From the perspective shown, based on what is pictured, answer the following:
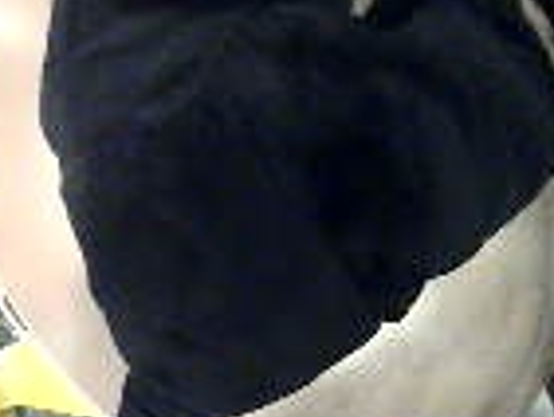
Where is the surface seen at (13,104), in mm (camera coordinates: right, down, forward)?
(-165, -83, 142)

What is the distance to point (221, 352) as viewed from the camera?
4.86 inches

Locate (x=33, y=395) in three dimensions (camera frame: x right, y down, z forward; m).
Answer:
(-0.501, 0.462, 0.443)

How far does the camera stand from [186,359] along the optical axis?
0.386ft

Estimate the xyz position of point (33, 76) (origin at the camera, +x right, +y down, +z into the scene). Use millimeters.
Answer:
(-146, -99, 144)

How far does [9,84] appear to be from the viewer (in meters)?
0.140

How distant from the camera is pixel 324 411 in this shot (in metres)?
0.209

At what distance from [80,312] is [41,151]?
12.2cm

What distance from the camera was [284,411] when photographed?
20.3 centimetres

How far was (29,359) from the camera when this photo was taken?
0.442 meters

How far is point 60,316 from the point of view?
6.46 inches

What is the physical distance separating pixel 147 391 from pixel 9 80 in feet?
0.736

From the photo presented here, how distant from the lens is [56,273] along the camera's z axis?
0.160 m

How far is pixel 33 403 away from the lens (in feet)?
1.446
